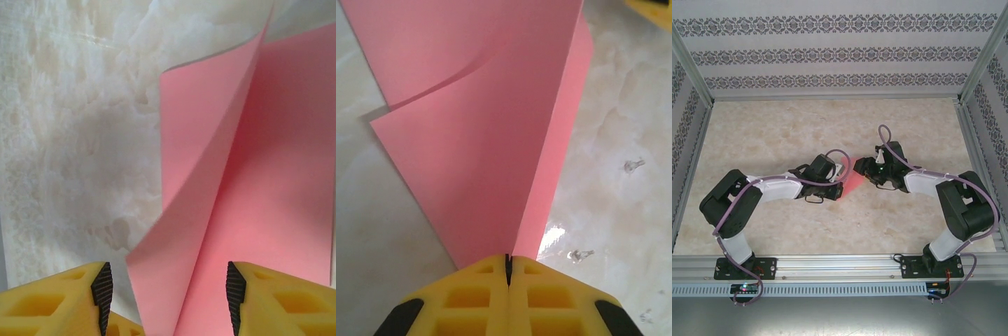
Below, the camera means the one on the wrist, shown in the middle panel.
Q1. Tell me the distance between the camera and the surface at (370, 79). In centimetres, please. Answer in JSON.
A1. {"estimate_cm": 9.5}

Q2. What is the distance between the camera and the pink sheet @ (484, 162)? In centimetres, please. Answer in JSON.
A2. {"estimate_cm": 11.1}

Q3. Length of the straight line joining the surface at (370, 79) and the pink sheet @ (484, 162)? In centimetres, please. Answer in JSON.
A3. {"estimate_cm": 5.0}

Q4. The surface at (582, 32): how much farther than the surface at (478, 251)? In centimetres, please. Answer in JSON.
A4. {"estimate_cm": 2.3}

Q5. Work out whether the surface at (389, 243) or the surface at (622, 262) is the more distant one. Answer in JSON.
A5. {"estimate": "surface at (622, 262)"}

